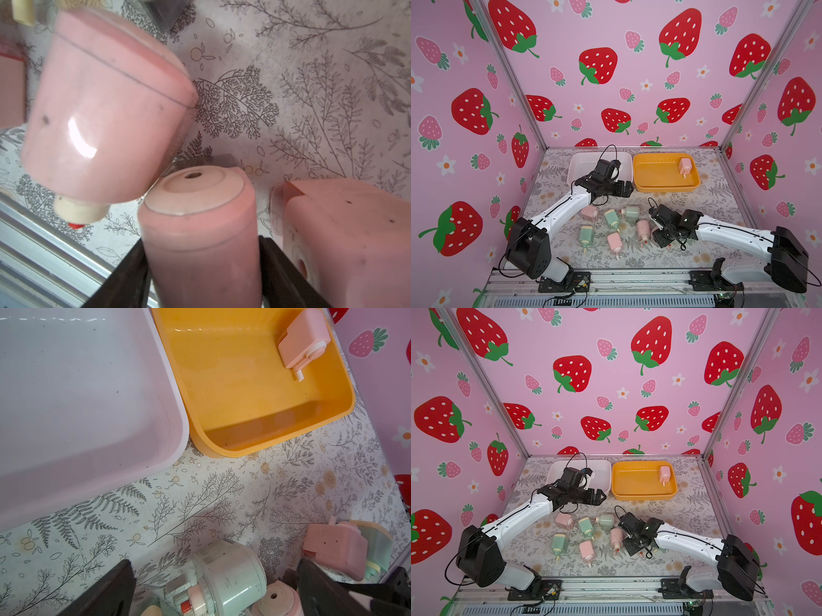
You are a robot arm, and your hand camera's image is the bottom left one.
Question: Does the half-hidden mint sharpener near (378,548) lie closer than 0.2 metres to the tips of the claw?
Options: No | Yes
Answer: No

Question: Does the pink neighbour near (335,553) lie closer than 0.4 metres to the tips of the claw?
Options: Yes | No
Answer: Yes

